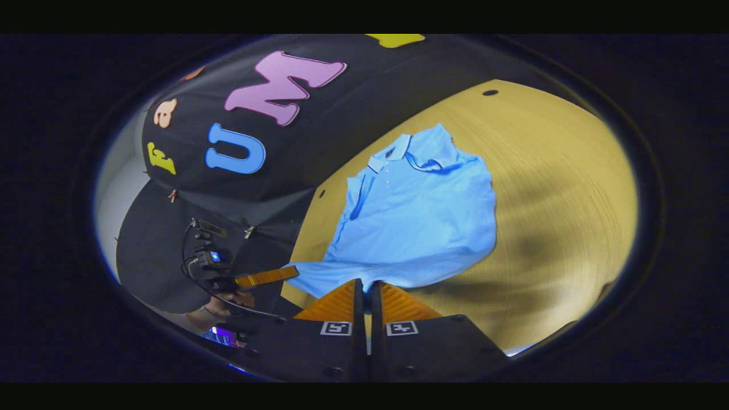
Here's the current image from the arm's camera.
- pixel (x=329, y=180) camera distance: 90.2 centimeters
- depth reading for pixel (x=234, y=242): 80.7 centimeters
- camera range to pixel (x=408, y=307): 9.6 centimeters
- depth reading for pixel (x=391, y=187): 42.3 centimeters
- pixel (x=504, y=154) vs pixel (x=258, y=98) farther: pixel (x=258, y=98)
- pixel (x=463, y=154) depth (from camera): 28.5 centimeters
- Euclidean pixel (x=234, y=242)–pixel (x=408, y=307): 104.6 centimeters
